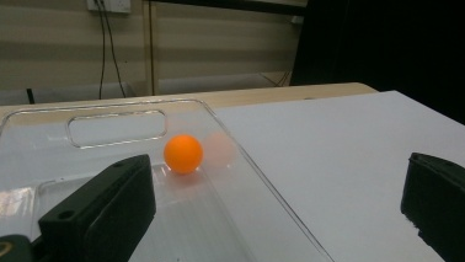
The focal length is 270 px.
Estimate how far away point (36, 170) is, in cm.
25.0
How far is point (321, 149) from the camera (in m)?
0.386
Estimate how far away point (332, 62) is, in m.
1.378
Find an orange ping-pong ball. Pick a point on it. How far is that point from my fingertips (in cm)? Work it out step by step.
Where the fingertips would meet: pixel (273, 165), depth: about 11.4 cm
Orange ping-pong ball: pixel (182, 149), depth: about 26.9 cm
Forward = object depth - fingertip depth = 26.9 - 11.4 = 15.5 cm
Right of the fingertips: about -7.9 cm
Down from the fingertips: about -0.6 cm
Distance = sqrt(forward^2 + right^2 + down^2) = sqrt(15.5^2 + (-7.9)^2 + (-0.6)^2) = 17.4 cm
